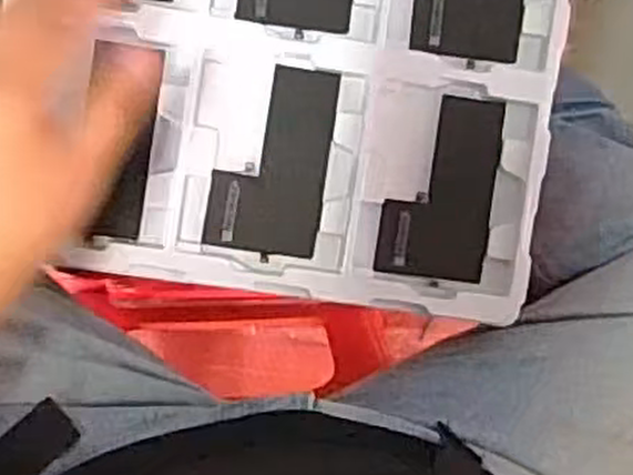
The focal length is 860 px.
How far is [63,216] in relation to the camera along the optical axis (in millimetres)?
352

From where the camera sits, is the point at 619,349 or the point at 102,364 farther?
the point at 619,349

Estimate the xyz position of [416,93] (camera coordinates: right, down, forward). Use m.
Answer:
(0.059, -0.085, 0.508)

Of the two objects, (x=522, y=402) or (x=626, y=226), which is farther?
(x=626, y=226)

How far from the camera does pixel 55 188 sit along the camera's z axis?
13.66 inches

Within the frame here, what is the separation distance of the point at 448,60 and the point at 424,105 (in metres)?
0.030

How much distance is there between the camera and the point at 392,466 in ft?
1.271

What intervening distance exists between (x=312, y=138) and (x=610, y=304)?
0.715 feet

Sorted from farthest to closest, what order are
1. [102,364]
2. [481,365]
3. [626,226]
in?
[626,226] → [481,365] → [102,364]

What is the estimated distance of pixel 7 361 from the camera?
437 mm

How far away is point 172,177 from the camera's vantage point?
1.601ft

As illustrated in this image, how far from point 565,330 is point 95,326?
28.7 cm

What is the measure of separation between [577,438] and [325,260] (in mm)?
170

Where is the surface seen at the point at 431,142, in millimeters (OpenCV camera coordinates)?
(68, -56, 512)

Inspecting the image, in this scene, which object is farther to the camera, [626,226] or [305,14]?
[626,226]

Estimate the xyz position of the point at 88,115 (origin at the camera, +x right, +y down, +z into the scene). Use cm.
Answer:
(-9.3, -5.0, 35.0)

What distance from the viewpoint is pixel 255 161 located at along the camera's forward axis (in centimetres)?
49.7

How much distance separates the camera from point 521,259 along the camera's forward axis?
20.17 inches

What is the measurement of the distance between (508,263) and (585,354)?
0.071 metres

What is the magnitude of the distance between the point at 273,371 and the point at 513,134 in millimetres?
566

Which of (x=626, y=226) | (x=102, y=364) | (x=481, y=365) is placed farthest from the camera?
(x=626, y=226)

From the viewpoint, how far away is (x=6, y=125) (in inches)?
13.03

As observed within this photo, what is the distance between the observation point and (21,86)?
1.096 ft
